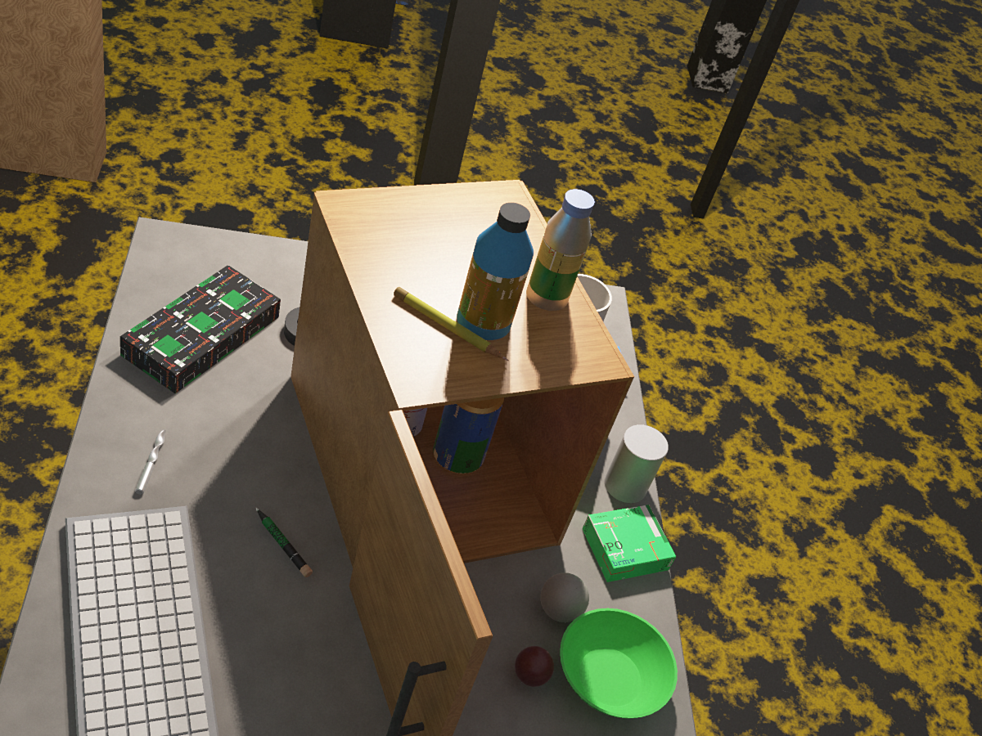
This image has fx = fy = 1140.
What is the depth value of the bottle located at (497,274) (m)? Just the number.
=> 1.10
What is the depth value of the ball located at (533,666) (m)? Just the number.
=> 1.22
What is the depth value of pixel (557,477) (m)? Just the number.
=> 1.36
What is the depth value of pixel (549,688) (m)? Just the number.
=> 1.25
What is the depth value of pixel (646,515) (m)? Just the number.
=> 1.41
